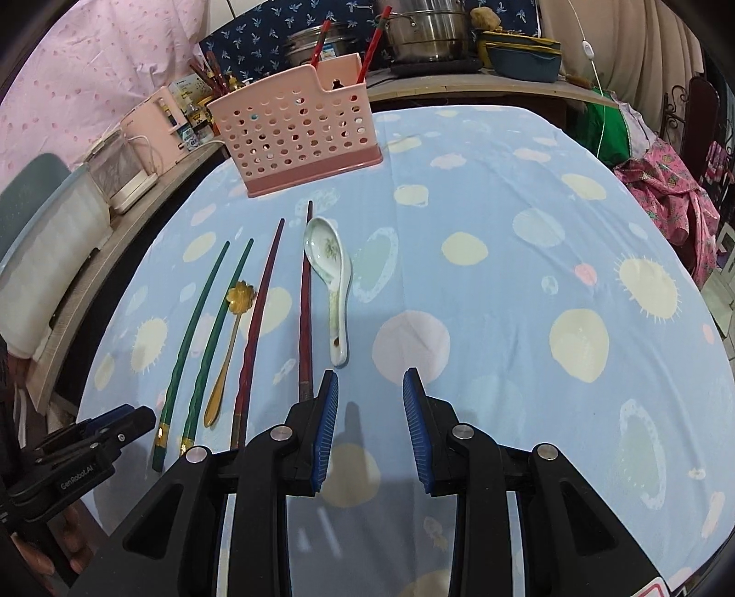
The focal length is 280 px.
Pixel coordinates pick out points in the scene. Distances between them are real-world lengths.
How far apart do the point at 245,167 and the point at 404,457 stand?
1.178ft

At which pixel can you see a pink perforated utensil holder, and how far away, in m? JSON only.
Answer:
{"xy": [299, 133], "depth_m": 0.278}

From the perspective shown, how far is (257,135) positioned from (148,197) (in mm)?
409

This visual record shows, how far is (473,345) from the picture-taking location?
15.5cm

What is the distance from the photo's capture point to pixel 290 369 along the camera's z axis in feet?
0.569

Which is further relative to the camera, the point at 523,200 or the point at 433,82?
the point at 433,82

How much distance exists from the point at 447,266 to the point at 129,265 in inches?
20.71

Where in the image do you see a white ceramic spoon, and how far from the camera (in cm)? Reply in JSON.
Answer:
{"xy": [332, 285], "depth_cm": 20.6}

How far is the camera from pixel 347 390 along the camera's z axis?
15.8 cm

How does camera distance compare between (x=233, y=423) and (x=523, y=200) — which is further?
(x=523, y=200)

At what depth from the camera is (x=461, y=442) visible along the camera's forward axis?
0.073m

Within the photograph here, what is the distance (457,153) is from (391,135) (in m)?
0.127

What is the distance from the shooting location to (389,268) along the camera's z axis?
8.05 inches

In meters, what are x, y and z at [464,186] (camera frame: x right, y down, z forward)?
(0.092, -0.119, 0.248)

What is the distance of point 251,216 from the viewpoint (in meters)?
0.307

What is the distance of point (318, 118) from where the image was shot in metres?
0.267

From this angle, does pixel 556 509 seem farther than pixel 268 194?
No

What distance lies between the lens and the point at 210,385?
7.08 inches

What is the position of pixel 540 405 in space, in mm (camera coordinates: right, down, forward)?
(90, 51, 125)

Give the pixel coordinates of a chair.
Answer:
(698, 115)

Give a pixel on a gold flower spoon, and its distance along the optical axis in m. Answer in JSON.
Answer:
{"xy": [225, 358], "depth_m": 0.191}
